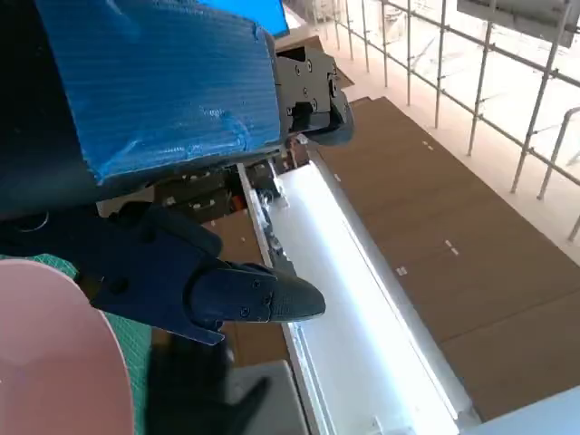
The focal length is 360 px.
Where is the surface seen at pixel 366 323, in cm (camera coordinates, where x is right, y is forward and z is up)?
(49.6, 226.5, -66.5)

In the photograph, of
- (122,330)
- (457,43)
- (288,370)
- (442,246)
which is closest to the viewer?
(122,330)

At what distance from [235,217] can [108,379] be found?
245.5cm

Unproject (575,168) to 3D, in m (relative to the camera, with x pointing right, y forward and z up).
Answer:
(2.095, 2.576, 0.379)

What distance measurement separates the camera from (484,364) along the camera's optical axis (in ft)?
5.76

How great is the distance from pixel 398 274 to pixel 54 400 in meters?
2.13

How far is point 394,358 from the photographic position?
81.82 inches

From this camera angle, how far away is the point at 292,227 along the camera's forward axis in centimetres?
300.4

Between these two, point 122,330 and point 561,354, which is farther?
point 561,354

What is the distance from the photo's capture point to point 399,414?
6.171 feet

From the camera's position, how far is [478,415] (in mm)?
1629

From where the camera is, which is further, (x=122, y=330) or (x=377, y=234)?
(x=377, y=234)

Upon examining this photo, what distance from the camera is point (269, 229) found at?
9.647 feet

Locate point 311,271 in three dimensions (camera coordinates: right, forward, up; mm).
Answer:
(167, 2647, -383)

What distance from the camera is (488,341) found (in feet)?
5.98

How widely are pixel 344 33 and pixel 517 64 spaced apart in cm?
270.2

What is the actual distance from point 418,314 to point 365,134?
1801mm

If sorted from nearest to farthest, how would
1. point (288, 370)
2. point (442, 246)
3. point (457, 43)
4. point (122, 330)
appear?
point (122, 330) → point (288, 370) → point (442, 246) → point (457, 43)

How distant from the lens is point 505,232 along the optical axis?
87.49 inches

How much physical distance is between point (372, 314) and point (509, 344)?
77.4 cm

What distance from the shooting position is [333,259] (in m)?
2.68

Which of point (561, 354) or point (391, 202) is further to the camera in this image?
point (391, 202)

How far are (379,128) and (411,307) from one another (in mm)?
1798
